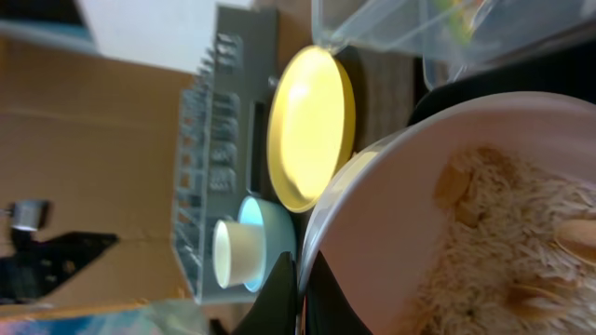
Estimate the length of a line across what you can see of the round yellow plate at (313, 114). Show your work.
True span ≈ 17.7 cm
Opposite edges: (305, 210), (317, 48)
Span in pixels = √((317 - 305)² + (210 - 48)²) = 162 px
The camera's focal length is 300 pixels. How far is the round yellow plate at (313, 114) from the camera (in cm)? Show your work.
Depth = focal length × true span / span in pixels = 300 × 17.7 / 162 = 32.8 cm
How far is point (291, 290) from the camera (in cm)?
7.2
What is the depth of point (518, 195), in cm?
11.4
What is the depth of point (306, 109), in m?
0.372
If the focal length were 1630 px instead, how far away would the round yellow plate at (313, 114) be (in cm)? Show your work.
Depth = focal length × true span / span in pixels = 1630 × 17.7 / 162 = 178.1 cm
